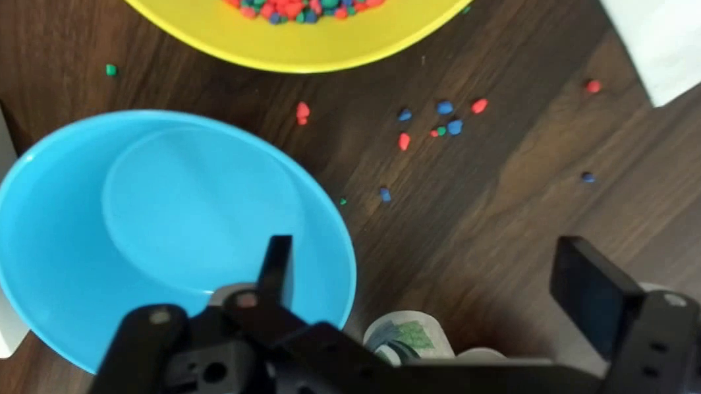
Seen from the camera, point 406,207 lies at a depth of 29.9 cm.
The range from the camera to point 241,386 is 11.4 cm.
The direct distance between point 406,207 and point 241,386 works out to 19.9 cm.
Point 420,257 has a depth from the camera of 32.0 cm.
The 3D distance between point 177,157 and point 264,203 comes to 5.4 cm.
In the depth comparison of point 177,157 and point 30,306, the closer one is point 30,306.
